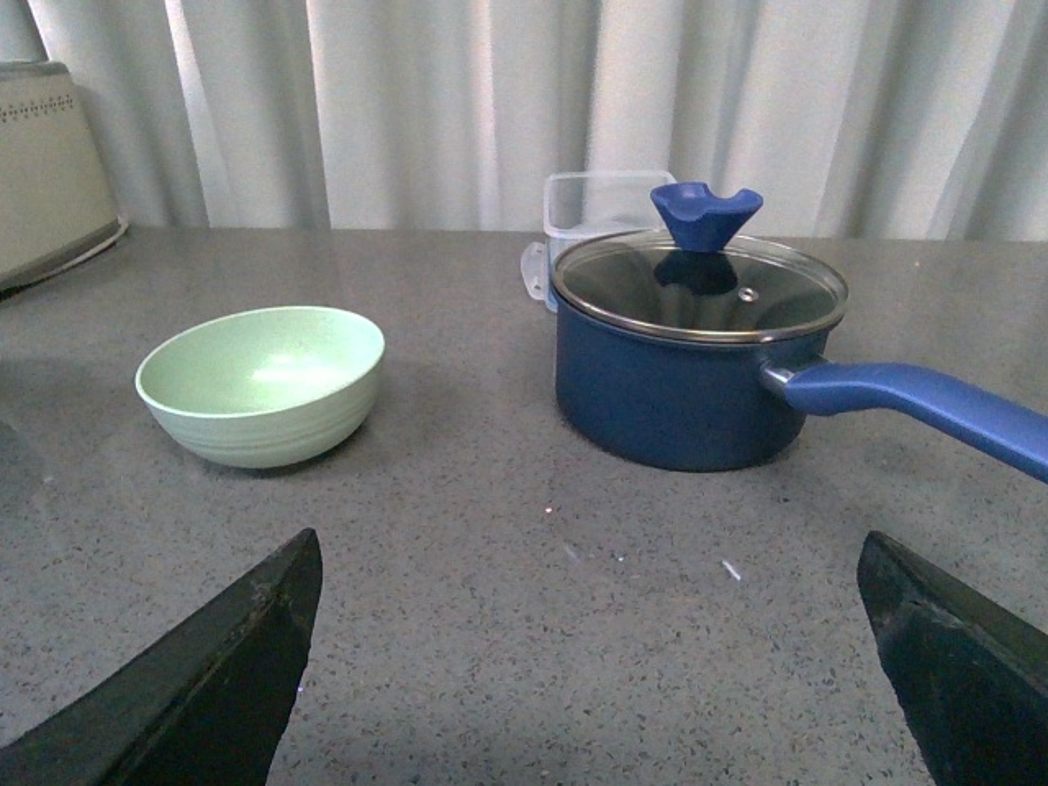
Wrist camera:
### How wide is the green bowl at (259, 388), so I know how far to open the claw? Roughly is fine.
The estimated width of the green bowl at (259, 388) is 12 cm.

